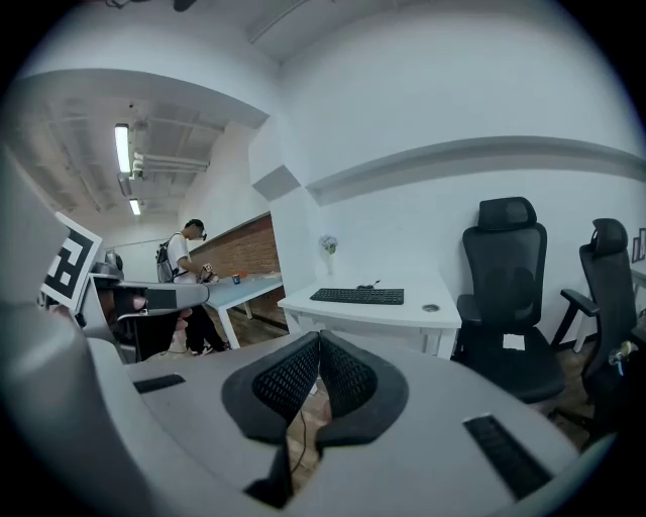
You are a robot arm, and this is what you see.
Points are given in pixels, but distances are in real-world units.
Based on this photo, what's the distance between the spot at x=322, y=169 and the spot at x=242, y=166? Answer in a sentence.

The real-world distance between the spot at x=322, y=169 and the spot at x=242, y=166 is approximately 1198 millimeters.

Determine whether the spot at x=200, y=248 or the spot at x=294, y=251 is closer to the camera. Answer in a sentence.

Looking at the spot at x=200, y=248 and the spot at x=294, y=251, the camera sits closer to the spot at x=294, y=251.

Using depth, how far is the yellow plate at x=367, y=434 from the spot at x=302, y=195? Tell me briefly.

I can't see the yellow plate here.

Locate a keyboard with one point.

x=356, y=296

